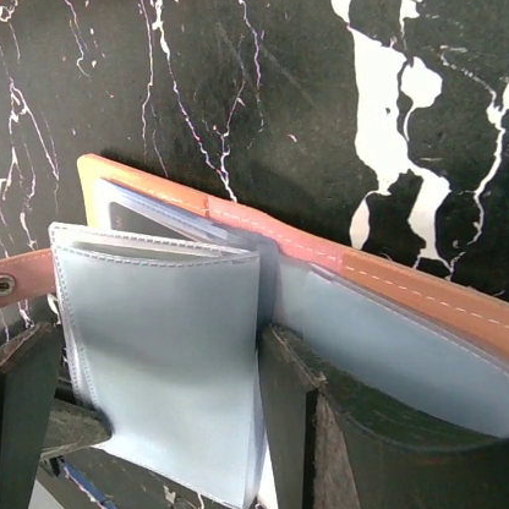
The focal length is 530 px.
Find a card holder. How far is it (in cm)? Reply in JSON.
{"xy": [158, 294], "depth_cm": 13.5}
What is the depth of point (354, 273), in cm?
11.7
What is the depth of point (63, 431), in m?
0.17
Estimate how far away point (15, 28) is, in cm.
18.6
